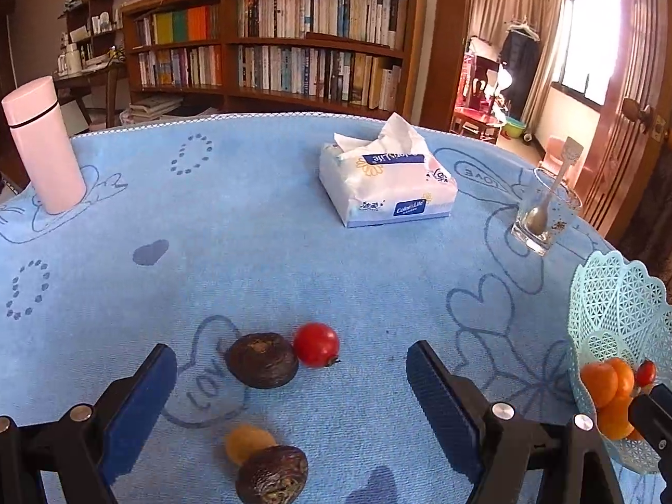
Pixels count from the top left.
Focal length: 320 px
Picture this frame reflected across its vertical center line. On which side of the pink flask, right or left, does the tissue pack land? Answer: left
If the tissue pack and the small yellow fruit located at x=245, y=442 traded places in a tray, with the tissue pack moving to where the small yellow fruit located at x=245, y=442 is, which way in the image would the tissue pack move, left or right? Answer: left
A crop window is centered on the small yellow fruit located at x=245, y=442. To re-center it on the pink flask, which way should it slide, right or left? Answer: left
